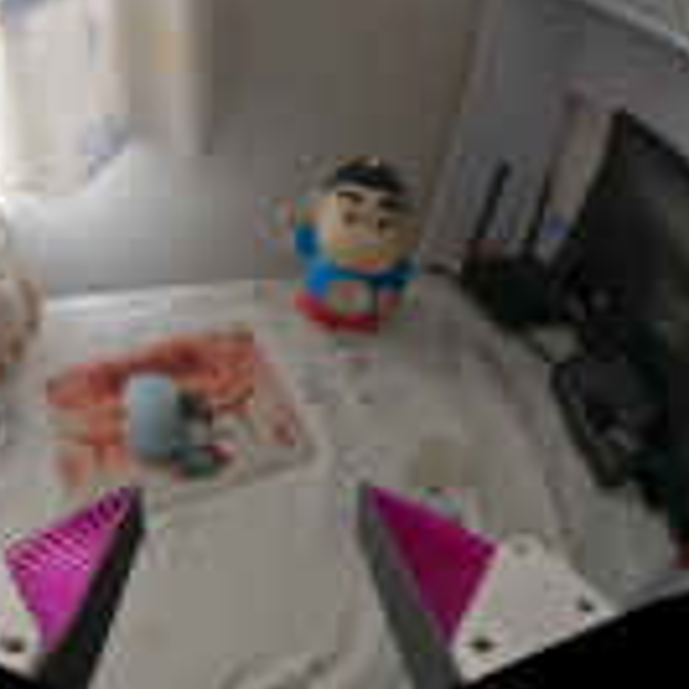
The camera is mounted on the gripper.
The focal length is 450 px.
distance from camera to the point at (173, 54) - 48.9 cm
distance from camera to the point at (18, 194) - 59.5 cm
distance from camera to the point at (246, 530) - 40.1 cm
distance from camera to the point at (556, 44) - 66.7 cm
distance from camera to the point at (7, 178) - 49.2 cm
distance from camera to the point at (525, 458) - 53.0 cm
